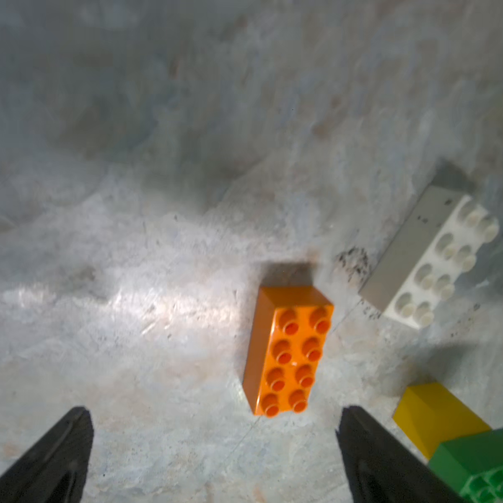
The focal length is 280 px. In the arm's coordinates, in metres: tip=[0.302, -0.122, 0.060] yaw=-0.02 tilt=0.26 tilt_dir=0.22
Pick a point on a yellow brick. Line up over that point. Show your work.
Yellow brick: pixel (434, 418)
Where the gripper would land: (190, 323)
Gap right in the picture ≈ 0.156 m
Gap up in the picture ≈ -0.082 m
Picture right, in the arm's axes = (cos(yaw), sin(yaw)) = (cos(-0.02), sin(-0.02)) = (1.000, -0.020)
Picture up, in the arm's axes = (-sin(yaw), cos(yaw)) = (0.020, 1.000)
Move = gap right × picture right + gap up × picture up = 0.156 × (1.000, -0.020) + (-0.082) × (0.020, 1.000) = (0.154, -0.085) m
New position = tip + move = (0.302, -0.122) + (0.154, -0.085) = (0.456, -0.207) m
Length of the move = √(0.154² + (-0.085)²) = 0.176 m
Lined up before the move (within 0.02 m)? 0.176 ≥ 0.02, so no
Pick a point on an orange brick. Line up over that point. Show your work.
Orange brick: pixel (294, 311)
Where the gripper would land: (190, 323)
Gap right in the picture ≈ 0.045 m
Gap up in the picture ≈ 0.011 m
Picture right, in the arm's axes = (cos(yaw), sin(yaw)) = (cos(-0.02), sin(-0.02)) = (1.000, -0.020)
Picture up, in the arm's axes = (-sin(yaw), cos(yaw)) = (0.020, 1.000)
Move = gap right × picture right + gap up × picture up = 0.045 × (1.000, -0.020) + 0.011 × (0.020, 1.000) = (0.045, 0.010) m
New position = tip + move = (0.302, -0.122) + (0.045, 0.010) = (0.347, -0.112) m
Length of the move = √(0.045² + 0.010²) = 0.046 m
Lined up before the move (within 0.02 m)? 0.046 ≥ 0.02, so no
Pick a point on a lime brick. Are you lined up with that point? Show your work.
Lime brick: pixel (490, 463)
Where the gripper would land: (190, 323)
Gap right in the picture ≈ 0.163 m
Gap up in the picture ≈ -0.083 m
Picture right, in the arm's axes = (cos(yaw), sin(yaw)) = (cos(-0.02), sin(-0.02)) = (1.000, -0.020)
Picture up, in the arm's axes = (-sin(yaw), cos(yaw)) = (0.020, 1.000)
Move = gap right × picture right + gap up × picture up = 0.163 × (1.000, -0.020) + (-0.083) × (0.020, 1.000) = (0.161, -0.086) m
New position = tip + move = (0.302, -0.122) + (0.161, -0.086) = (0.463, -0.208) m
Length of the move = √(0.161² + (-0.086)²) = 0.183 m
Lined up (within 0.02 m)? 0.183 ≥ 0.02, so no
